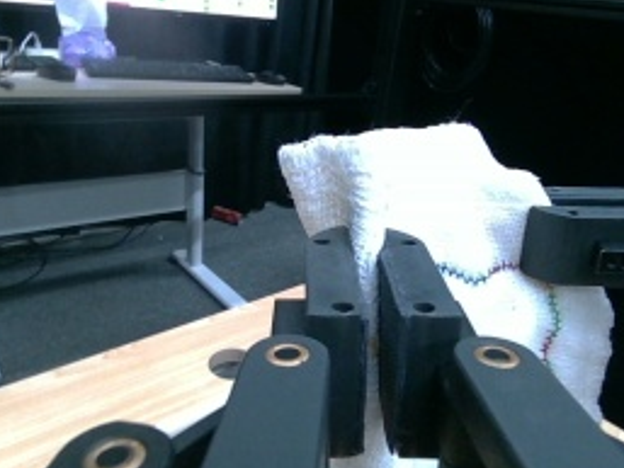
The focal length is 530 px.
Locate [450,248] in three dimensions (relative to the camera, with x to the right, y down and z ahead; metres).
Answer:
(0.040, 0.004, 0.155)

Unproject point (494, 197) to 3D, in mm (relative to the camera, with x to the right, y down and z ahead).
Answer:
(58, -12, 168)

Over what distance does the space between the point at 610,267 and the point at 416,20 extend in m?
1.42

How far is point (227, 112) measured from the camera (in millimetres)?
1262

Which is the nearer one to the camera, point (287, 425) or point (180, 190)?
point (287, 425)

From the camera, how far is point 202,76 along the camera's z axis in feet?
4.62

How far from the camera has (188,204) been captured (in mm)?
1855

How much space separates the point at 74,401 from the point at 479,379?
47.1cm

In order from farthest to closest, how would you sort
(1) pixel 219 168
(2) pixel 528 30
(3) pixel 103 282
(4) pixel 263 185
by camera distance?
(4) pixel 263 185 → (1) pixel 219 168 → (3) pixel 103 282 → (2) pixel 528 30

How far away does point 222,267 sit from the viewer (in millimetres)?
2016

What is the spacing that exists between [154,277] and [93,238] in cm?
39.8

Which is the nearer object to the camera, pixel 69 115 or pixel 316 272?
pixel 316 272

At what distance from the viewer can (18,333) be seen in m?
1.50

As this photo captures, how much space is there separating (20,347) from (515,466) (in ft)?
5.39

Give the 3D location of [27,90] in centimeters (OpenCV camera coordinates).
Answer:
(-58.2, -29.3, 107.5)

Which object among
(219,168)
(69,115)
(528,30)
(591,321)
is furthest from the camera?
(219,168)

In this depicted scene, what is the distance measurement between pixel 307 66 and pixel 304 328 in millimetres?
2384

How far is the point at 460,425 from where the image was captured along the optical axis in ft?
0.24

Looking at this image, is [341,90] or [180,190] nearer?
[341,90]

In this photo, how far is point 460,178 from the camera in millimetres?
164

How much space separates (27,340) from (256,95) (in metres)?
0.94

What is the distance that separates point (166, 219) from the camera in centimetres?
230.8

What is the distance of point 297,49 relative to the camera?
2290mm
